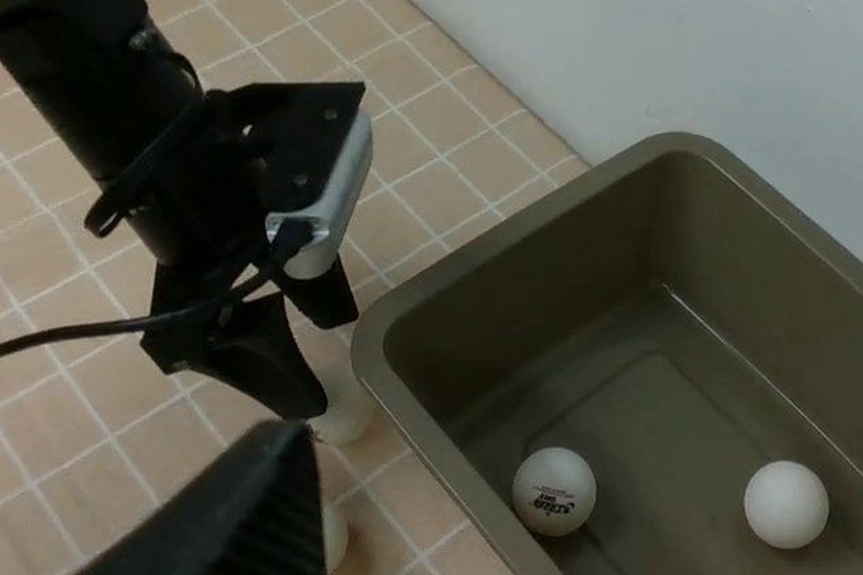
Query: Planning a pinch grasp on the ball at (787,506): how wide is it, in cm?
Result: 4.0
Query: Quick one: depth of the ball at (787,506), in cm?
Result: 58.2
